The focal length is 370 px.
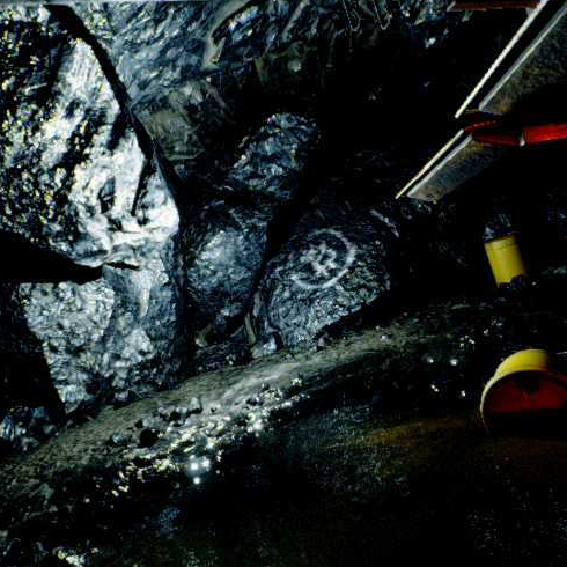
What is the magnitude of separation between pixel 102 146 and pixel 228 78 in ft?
15.5

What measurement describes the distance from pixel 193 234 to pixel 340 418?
6.60 meters

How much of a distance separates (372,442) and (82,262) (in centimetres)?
430

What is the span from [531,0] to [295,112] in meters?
5.93

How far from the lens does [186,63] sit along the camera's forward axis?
606 centimetres

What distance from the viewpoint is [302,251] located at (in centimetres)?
1023

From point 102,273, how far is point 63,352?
1.72 meters

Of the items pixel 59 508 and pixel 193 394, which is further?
pixel 193 394

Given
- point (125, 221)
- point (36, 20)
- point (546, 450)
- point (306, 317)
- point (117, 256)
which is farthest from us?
point (306, 317)

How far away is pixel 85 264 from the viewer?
5.07m

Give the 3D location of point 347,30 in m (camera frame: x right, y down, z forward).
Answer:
(1.29, -5.09, 7.69)

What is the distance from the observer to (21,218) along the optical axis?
12.8 feet

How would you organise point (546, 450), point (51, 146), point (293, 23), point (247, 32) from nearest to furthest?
point (546, 450)
point (51, 146)
point (247, 32)
point (293, 23)

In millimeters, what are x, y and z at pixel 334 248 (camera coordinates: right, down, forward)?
(1366, -923, 9901)

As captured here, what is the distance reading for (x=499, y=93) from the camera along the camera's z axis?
210 cm

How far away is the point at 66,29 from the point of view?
3.24 metres

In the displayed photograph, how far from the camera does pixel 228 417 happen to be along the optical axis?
5.59 meters

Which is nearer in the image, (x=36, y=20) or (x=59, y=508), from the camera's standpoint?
(x=36, y=20)

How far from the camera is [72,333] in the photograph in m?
6.78

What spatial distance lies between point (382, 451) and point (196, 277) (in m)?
7.04

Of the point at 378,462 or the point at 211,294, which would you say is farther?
the point at 211,294

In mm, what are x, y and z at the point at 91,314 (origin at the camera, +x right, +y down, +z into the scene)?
(-3737, 608, 7169)

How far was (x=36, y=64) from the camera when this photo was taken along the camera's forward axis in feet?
10.2
